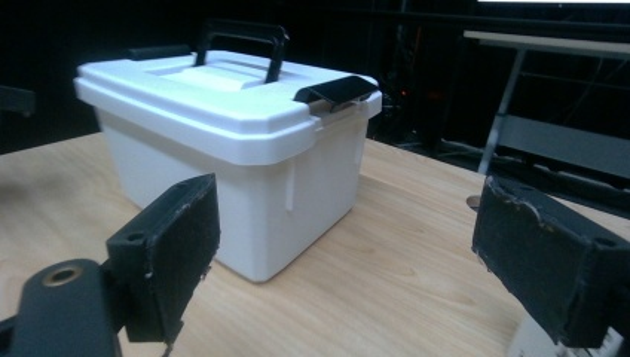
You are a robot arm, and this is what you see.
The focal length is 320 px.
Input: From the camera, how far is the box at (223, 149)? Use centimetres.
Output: 19.8 centimetres
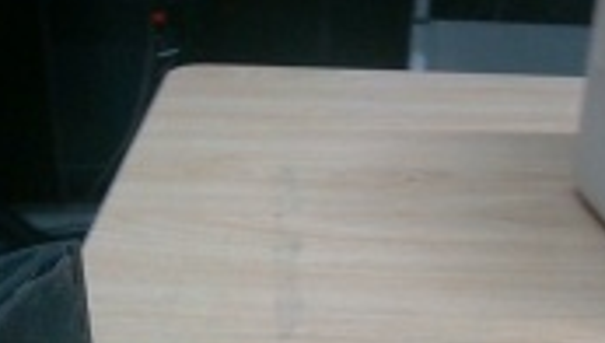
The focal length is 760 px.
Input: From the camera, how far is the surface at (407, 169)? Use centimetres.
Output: 40.0 centimetres
